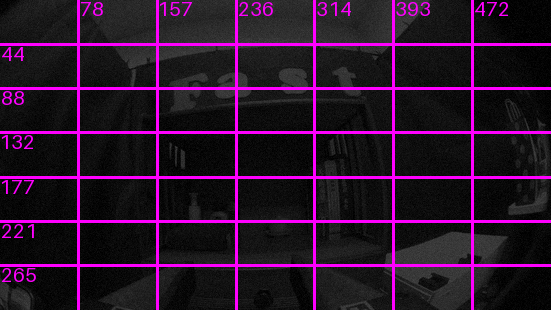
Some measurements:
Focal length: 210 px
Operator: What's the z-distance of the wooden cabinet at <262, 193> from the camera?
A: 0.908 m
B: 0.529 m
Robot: A
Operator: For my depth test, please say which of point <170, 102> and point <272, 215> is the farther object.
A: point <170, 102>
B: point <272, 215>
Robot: A
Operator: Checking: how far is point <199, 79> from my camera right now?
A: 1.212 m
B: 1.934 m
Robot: A
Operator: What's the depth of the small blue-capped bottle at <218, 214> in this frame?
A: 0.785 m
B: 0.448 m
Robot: A
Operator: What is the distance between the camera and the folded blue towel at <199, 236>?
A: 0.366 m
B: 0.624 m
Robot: B
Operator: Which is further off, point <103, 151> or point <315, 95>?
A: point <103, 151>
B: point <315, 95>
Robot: B
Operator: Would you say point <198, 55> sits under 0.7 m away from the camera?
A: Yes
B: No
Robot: B
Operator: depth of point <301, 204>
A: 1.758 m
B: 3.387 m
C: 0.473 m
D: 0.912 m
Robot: D
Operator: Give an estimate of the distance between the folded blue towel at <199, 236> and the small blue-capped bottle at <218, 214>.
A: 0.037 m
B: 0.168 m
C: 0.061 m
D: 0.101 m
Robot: B
